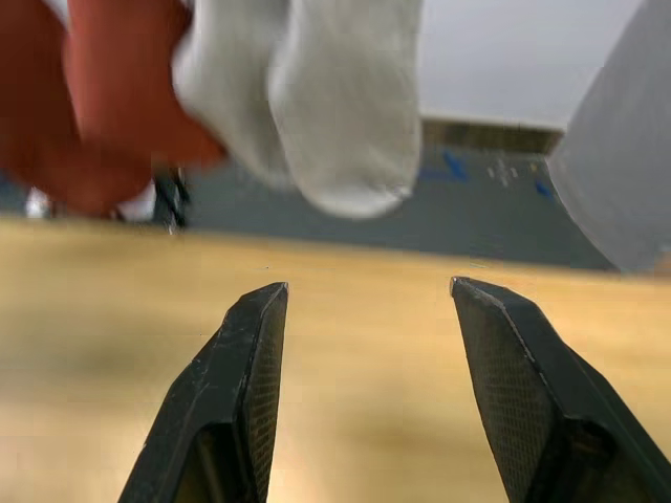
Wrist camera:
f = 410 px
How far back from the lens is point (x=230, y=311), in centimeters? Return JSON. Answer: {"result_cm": 7.8}
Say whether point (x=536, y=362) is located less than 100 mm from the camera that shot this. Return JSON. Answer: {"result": true}
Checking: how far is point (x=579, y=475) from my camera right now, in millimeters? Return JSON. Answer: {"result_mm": 58}
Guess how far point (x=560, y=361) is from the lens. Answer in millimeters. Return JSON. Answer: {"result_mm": 63}
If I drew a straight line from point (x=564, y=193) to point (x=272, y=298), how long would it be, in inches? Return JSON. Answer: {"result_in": 43.0}
